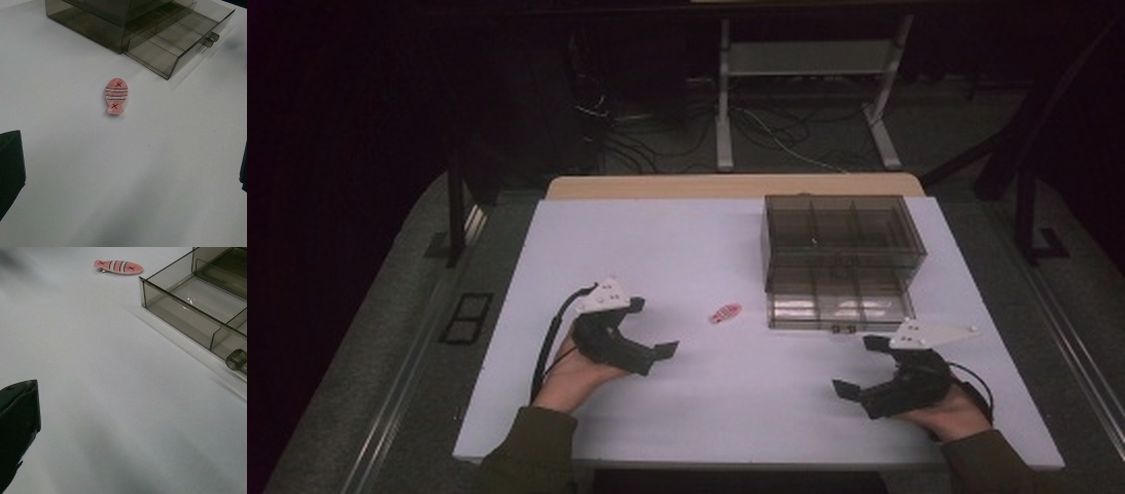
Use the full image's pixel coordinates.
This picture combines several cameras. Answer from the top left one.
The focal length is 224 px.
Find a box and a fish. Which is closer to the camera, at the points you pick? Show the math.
Box: at (136, 26), depth: about 27.1 cm
Fish: at (115, 96), depth: about 22.1 cm
Compare the depths: 22.1 < 27.1
Closer to the camera: fish
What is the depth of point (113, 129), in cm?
20.2
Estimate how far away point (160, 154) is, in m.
0.19
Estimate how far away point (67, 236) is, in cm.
14.0
